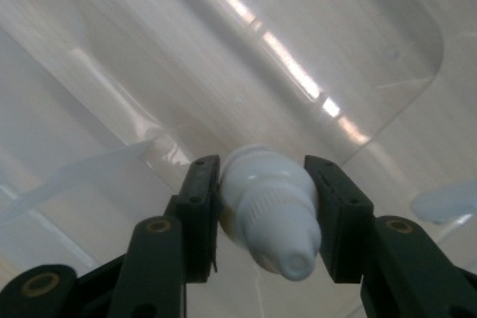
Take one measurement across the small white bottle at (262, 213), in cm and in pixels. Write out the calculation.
Actual span ~ 2.7 cm
Edges: (223, 213), (316, 213)
Span in pixels = 316 - 223 = 93 px
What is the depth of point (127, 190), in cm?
18.1
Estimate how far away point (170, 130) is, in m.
0.17
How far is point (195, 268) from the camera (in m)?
0.08
